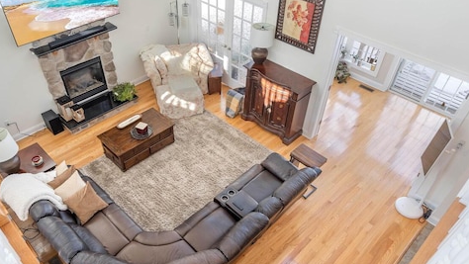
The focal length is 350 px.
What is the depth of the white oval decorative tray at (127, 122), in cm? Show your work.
Opposite edges: (116, 128), (141, 114)
Actual size ≈ 44.3 cm
Size in pixels = √((141 - 116)² + (128 - 114)²) = 29 px
Distance from the camera = focal length × actual size / size in pixels = 350 × 44.3 / 29 = 534.7 cm
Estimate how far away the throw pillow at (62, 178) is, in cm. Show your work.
Opposite edges: (50, 187), (74, 166)
Actual size ≈ 38.1 cm
Size in pixels = √((74 - 50)² + (187 - 166)²) = 32 px
Distance from the camera = focal length × actual size / size in pixels = 350 × 38.1 / 32 = 416.7 cm
